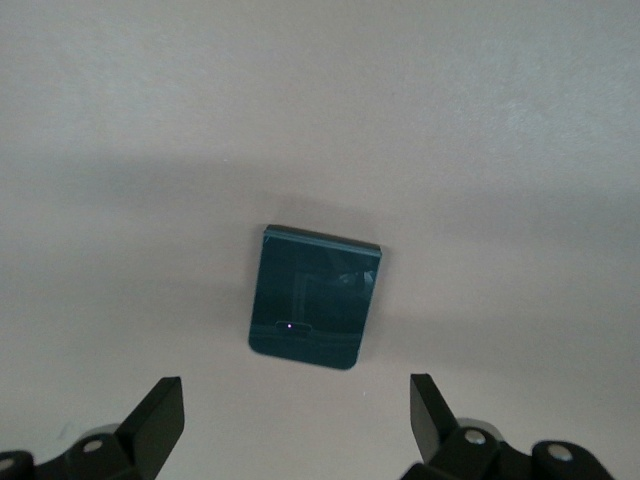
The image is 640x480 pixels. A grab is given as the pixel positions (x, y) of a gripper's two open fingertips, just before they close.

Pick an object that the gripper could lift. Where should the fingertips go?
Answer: [[243, 283], [382, 310]]

